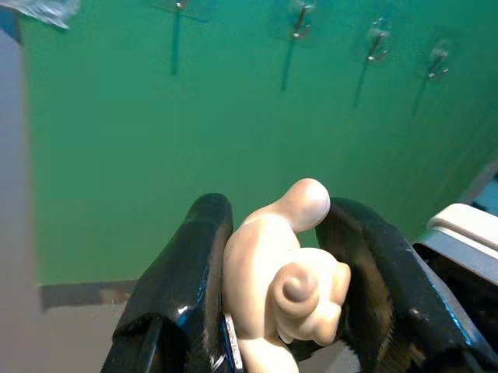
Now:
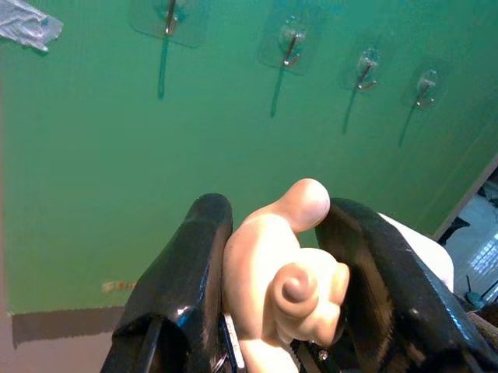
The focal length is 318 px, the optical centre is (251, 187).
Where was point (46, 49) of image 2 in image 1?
[65, 26]
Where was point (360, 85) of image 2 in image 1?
[371, 57]
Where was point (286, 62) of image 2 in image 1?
[296, 34]
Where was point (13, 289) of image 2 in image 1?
[43, 261]
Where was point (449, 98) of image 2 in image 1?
[463, 68]
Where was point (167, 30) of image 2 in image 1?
[179, 4]
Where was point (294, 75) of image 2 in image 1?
[304, 48]
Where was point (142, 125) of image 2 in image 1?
[158, 100]
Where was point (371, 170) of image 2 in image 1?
[383, 144]
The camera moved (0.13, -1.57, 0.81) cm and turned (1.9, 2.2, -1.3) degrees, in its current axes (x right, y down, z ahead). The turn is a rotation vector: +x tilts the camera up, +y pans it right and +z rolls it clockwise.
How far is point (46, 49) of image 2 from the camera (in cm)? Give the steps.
Same point in image 1: (65, 26)
Lens distortion: small
With the camera's turn undone = (65, 26) rotated by (-1.9, -2.2, 1.3) degrees = (55, 31)
Parallax in y = 31 - 49 = -18 px
Pixels from centre = 31 - 187 = -156 px
Depth = (focal length * move down - pixels from centre * move ahead) / parallax = (318 * (-1.57) - (-156) * 0.81) / (-18) = (-499.26 - (-126.36)) / (-18) = -372.9 / (-18) = 20.7 cm
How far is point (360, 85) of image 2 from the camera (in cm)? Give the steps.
Same point in image 1: (371, 57)
Lens distortion: small
With the camera's turn undone = (371, 57) rotated by (-1.9, -2.2, 1.3) degrees = (359, 73)
Parallax in y = 73 - 85 = -12 px
Pixels from centre = 73 - 187 = -114 px
Depth = (focal length * move down - pixels from centre * move ahead) / parallax = (318 * (-1.57) - (-114) * 0.81) / (-12) = (-499.26 - (-92.34)) / (-12) = -406.92 / (-12) = 33.9 cm
